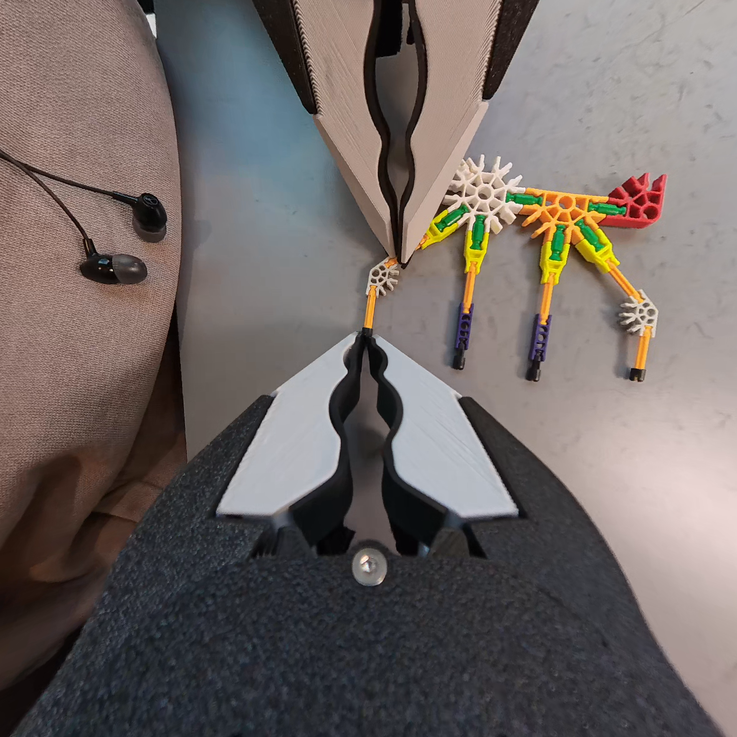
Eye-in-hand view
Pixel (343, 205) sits 15.9 cm from the camera.
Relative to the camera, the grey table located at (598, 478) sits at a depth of 14.7 cm.
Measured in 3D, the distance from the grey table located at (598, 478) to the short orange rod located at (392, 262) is 14.3 cm.
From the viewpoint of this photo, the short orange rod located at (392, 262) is 15.3 cm away.
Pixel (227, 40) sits 16.5 cm from the camera.
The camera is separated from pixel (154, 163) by 14.2 cm.
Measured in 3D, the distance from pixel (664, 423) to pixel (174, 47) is 31.6 cm.
